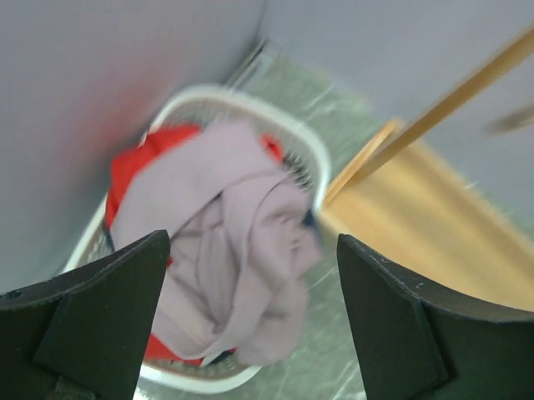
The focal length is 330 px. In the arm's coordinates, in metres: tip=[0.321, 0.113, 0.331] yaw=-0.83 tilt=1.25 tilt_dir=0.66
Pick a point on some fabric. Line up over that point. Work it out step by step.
Fabric: at (232, 212)
Spot straight below the gripper: (222, 275)
Error right in the picture ≈ 0.003 m
Error up in the picture ≈ 0.045 m
Picture right, in the arm's axes = (cos(yaw), sin(yaw)) = (cos(-0.83), sin(-0.83)) = (0.675, -0.738)
Picture up, in the arm's axes = (-sin(yaw), cos(yaw)) = (0.738, 0.675)
Move = error right × picture right + error up × picture up = 0.003 × (0.675, -0.738) + 0.045 × (0.738, 0.675) = (0.035, 0.028) m
New position = tip + move = (0.321, 0.113) + (0.035, 0.028) = (0.356, 0.141) m
Distance to move = √(0.035² + 0.028²) = 0.045 m
Lined up before moving (within 0.02 m)? 0.045 ≥ 0.02, so no
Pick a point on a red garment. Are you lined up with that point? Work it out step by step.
Red garment: at (132, 160)
Spot straight below the gripper: (222, 275)
Error right in the picture ≈ -0.094 m
Error up in the picture ≈ 0.121 m
Picture right, in the arm's axes = (cos(yaw), sin(yaw)) = (cos(-0.83), sin(-0.83)) = (0.675, -0.738)
Picture up, in the arm's axes = (-sin(yaw), cos(yaw)) = (0.738, 0.675)
Move = error right × picture right + error up × picture up = -0.094 × (0.675, -0.738) + 0.121 × (0.738, 0.675) = (0.026, 0.151) m
New position = tip + move = (0.321, 0.113) + (0.026, 0.151) = (0.347, 0.264) m
Distance to move = √(0.026² + 0.151²) = 0.153 m
Lined up (within 0.02 m)? 0.153 ≥ 0.02, so no
